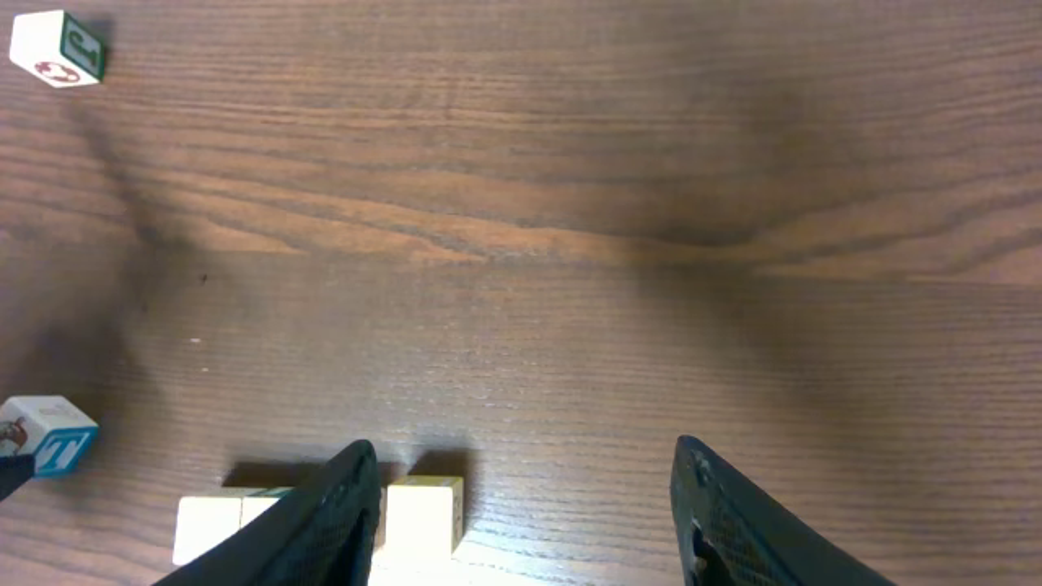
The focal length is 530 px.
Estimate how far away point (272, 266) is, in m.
0.29
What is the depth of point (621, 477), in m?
0.26
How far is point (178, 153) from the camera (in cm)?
31.4
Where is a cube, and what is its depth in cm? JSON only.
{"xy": [49, 430], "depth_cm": 25.9}
